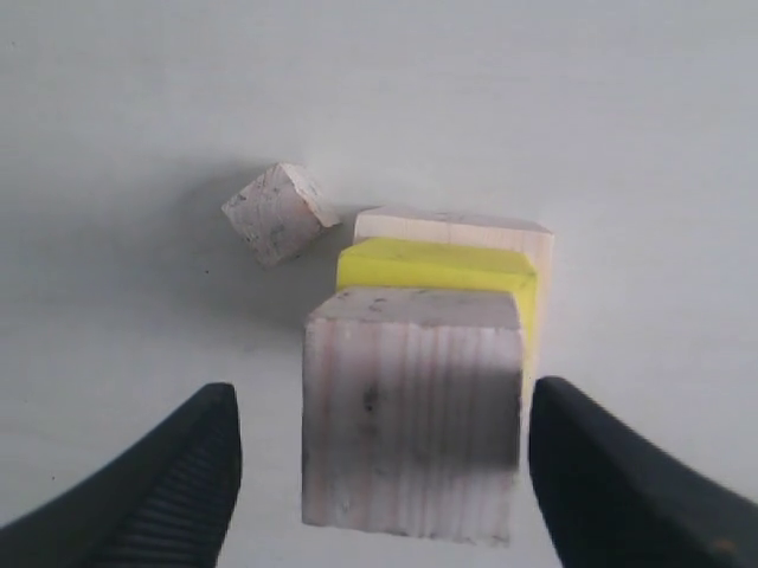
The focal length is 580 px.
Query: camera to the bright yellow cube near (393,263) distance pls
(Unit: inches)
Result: 7.0
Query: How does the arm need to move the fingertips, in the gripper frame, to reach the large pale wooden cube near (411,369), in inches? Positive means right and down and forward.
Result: (+0.2, -0.4, +0.2)
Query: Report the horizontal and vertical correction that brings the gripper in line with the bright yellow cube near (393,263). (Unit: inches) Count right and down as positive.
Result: (+0.2, -0.4)
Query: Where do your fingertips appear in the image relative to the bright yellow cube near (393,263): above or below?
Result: below
